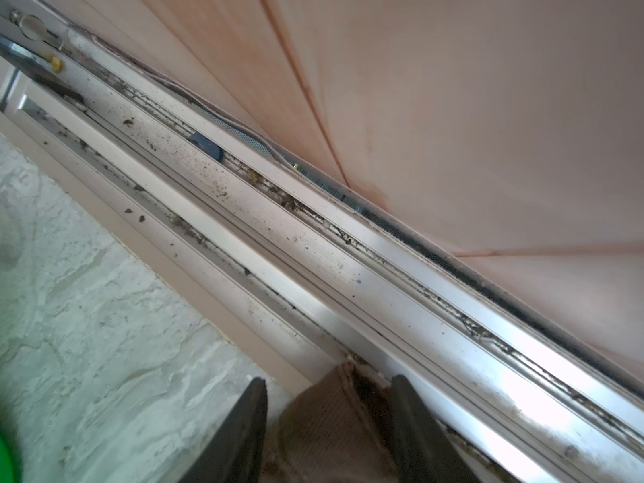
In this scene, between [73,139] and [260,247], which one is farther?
[73,139]

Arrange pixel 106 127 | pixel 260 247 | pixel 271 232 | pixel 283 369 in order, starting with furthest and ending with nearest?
pixel 106 127 → pixel 271 232 → pixel 260 247 → pixel 283 369

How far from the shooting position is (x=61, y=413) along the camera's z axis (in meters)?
0.140

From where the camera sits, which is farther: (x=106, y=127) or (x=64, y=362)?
(x=106, y=127)

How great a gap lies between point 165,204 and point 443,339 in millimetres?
167

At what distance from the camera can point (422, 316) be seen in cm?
14.7

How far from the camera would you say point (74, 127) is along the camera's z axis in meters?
0.165

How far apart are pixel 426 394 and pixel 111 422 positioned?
5.88 inches

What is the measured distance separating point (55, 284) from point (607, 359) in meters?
0.274

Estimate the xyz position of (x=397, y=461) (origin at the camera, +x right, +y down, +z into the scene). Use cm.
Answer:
(2.4, 6.6, 8.7)

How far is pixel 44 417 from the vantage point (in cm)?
14.3

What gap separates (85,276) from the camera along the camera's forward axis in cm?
13.7

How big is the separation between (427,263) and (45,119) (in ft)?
0.821

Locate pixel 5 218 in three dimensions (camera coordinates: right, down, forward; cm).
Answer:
(-17.5, -1.2, 15.1)

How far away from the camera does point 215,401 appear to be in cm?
12.0

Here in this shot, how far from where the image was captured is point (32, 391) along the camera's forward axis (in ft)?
0.475

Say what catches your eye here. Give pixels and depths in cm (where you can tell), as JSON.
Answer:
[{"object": "trousers", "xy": [325, 422]}, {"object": "aluminium rail", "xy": [375, 268], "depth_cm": 15.4}]

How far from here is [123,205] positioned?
154 millimetres
